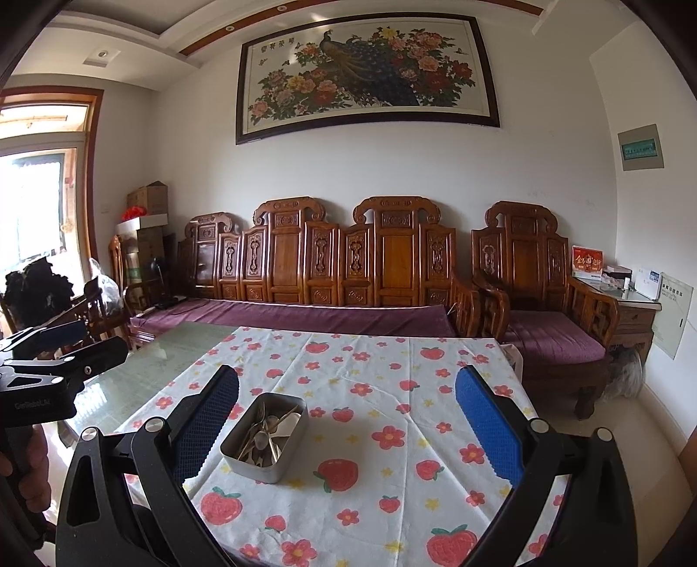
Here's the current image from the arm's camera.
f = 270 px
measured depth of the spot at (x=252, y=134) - 1.59 m
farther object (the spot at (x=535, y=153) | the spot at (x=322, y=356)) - The spot at (x=535, y=153)
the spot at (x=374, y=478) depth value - 0.40 m
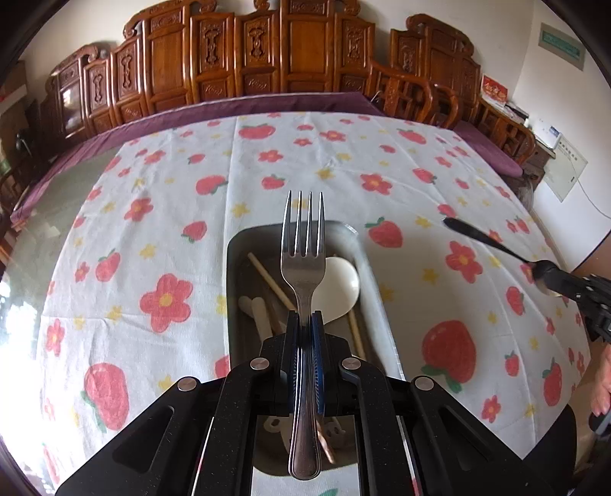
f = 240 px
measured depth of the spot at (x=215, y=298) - 0.23 m
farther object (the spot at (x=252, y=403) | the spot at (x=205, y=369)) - The spot at (x=205, y=369)
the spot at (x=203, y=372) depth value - 0.19 m
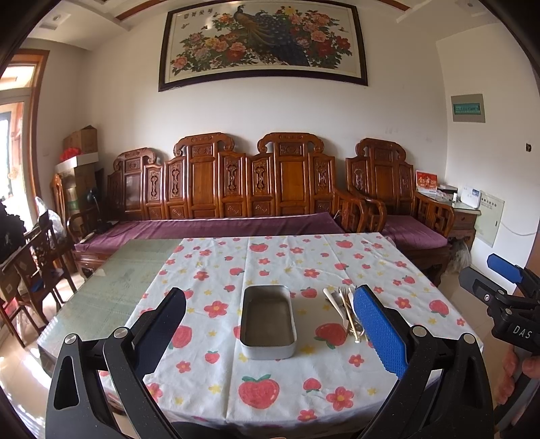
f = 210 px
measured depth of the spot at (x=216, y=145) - 1.51 m
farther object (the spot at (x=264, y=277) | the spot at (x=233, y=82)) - The spot at (x=233, y=82)
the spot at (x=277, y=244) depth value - 0.91 m
